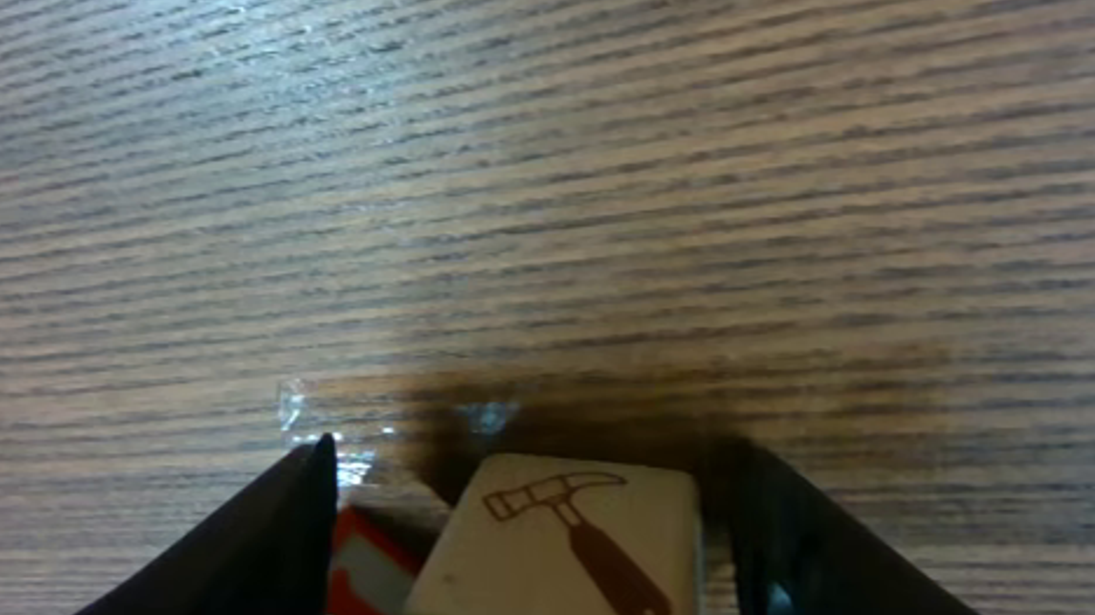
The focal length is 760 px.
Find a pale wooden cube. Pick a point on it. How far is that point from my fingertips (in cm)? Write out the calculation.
Where the fingertips would meet: at (534, 482), depth ≈ 9.5 cm
Pale wooden cube: at (567, 548), depth ≈ 8.5 cm
Ahead = object depth - fingertip depth = 8.5 - 9.5 = -1.0 cm
Right of the fingertips ≈ 0.4 cm
Down from the fingertips ≈ 0.4 cm
Total distance = sqrt(ahead^2 + right^2 + down^2) = sqrt((-1.0)^2 + 0.4^2 + 0.4^2) = 1.1 cm
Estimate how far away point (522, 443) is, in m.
0.104
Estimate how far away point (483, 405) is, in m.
0.104
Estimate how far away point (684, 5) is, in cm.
8.5
